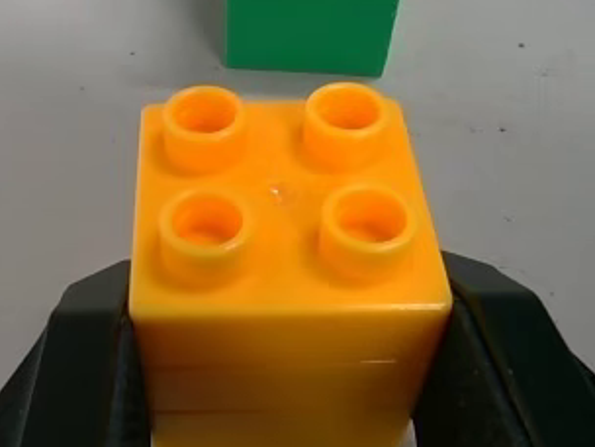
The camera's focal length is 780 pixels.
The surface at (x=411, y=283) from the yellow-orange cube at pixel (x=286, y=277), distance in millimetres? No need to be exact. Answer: Around 12mm.
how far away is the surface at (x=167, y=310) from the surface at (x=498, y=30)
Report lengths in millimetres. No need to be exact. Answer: Around 121mm.
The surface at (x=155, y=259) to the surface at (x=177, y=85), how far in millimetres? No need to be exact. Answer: Around 83mm.
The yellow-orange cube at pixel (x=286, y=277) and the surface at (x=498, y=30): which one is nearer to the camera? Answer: The yellow-orange cube at pixel (x=286, y=277).
